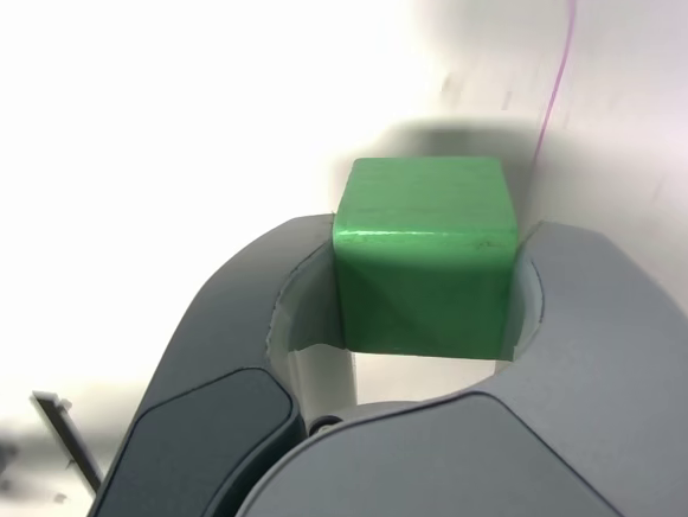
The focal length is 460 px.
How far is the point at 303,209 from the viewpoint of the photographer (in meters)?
0.204

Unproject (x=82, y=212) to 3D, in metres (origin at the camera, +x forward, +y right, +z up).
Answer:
(0.226, -0.129, 0.022)

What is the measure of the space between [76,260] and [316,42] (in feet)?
0.569

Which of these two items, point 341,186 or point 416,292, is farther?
point 341,186

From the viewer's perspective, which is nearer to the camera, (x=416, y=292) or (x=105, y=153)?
(x=416, y=292)

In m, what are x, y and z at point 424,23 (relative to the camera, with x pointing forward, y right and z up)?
(0.156, 0.027, 0.079)

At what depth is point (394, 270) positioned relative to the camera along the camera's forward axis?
4.04 inches

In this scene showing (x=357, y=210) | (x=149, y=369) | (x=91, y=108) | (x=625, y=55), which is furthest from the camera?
(x=149, y=369)

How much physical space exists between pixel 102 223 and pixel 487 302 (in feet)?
0.649

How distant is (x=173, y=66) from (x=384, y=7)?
83 mm

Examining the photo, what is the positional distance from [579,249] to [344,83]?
113mm

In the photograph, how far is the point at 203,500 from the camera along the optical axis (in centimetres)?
5.8

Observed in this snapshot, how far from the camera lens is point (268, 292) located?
0.296ft

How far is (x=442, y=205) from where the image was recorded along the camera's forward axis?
0.105 meters

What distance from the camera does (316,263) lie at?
0.099 metres

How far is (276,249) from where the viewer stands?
10.4cm

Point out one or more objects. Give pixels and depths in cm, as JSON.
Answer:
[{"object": "green cube", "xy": [426, 256], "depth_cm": 9.9}]

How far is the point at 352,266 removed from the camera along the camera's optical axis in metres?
0.104
